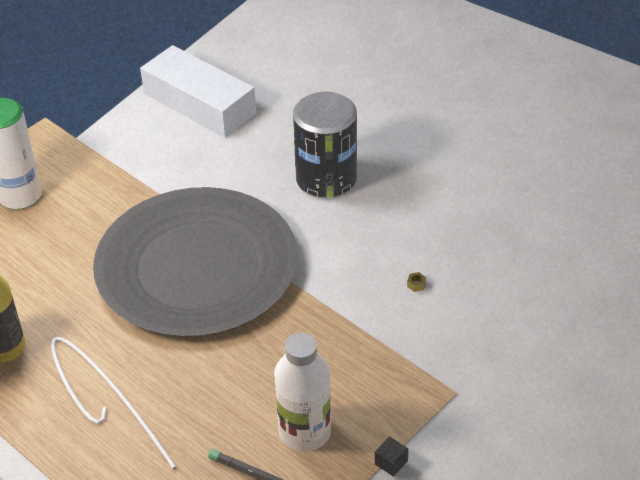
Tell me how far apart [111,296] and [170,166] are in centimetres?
23.3

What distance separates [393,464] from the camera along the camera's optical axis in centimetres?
124.2

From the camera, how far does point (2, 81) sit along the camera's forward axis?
2731 mm

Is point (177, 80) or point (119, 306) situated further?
point (177, 80)

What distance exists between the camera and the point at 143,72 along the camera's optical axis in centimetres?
165.0

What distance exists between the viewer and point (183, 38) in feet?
9.266

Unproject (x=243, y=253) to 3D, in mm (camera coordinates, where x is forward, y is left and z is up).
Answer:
(1468, 87, -15)

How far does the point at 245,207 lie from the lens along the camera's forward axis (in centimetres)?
150.7

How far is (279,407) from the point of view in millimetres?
1251

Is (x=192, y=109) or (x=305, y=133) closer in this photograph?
(x=305, y=133)

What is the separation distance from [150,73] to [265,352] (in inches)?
18.00

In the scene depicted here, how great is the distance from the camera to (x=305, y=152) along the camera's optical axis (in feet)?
4.887

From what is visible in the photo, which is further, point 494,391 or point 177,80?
point 177,80

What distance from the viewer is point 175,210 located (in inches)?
59.41

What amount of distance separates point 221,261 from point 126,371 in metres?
0.180

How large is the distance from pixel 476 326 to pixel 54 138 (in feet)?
1.957

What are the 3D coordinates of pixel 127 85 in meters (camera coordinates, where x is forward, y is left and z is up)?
(2.714, 0.407, 0.327)
